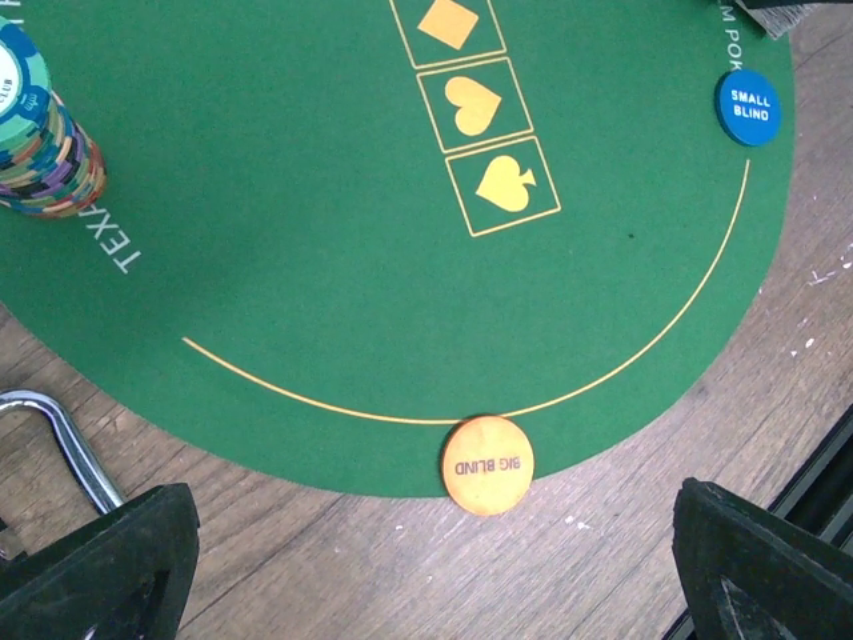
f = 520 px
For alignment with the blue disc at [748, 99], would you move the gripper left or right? Right.
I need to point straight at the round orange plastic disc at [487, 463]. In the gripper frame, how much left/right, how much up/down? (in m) 0.027m to the right; 0.100m down.
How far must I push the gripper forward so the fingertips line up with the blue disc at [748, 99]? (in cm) Approximately 28.3cm.
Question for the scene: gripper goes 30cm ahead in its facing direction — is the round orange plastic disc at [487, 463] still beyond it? No.
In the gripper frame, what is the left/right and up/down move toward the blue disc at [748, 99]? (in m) 0.199m to the right; 0.063m up.
